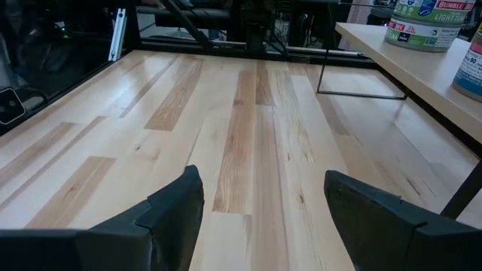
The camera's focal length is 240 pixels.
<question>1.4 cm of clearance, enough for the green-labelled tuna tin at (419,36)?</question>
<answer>No.</answer>
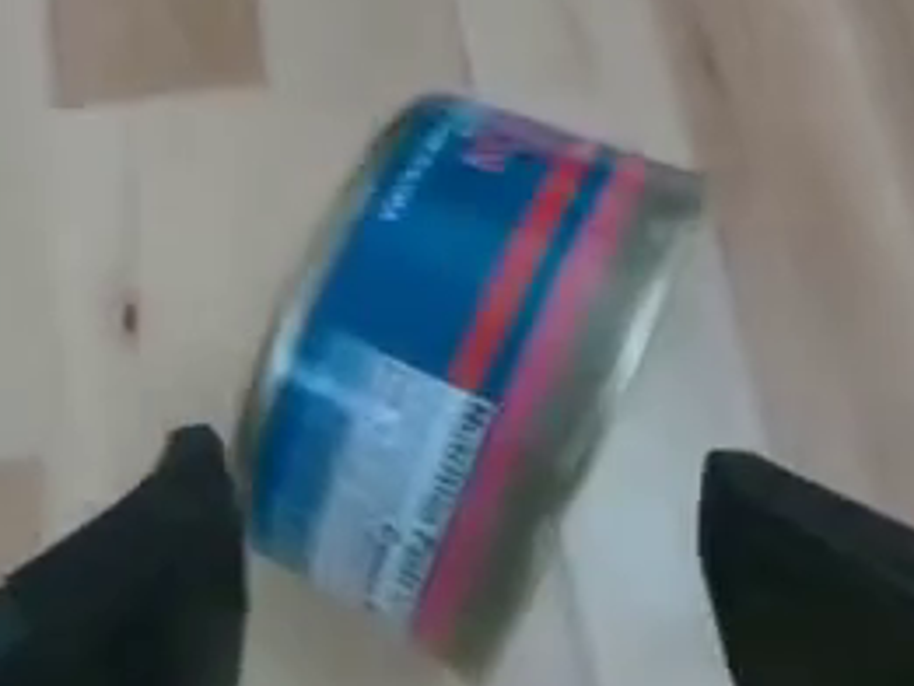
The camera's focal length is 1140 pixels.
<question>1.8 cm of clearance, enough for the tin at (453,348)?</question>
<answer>No.</answer>
